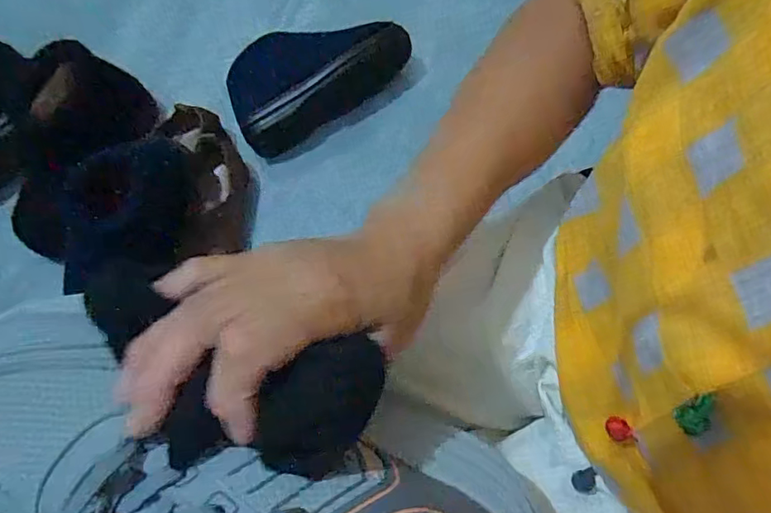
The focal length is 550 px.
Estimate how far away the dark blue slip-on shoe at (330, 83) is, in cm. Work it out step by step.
Edges: (239, 130), (402, 26)
True size parallel to the image plane: about 30.2 cm
Apparent size = sqrt((402 - 239)^2 + (130 - 26)^2) = 193 px
Distance from the camera = focal length * true size / apparent size = 550 * 30.2 / 193 = 86.1 cm
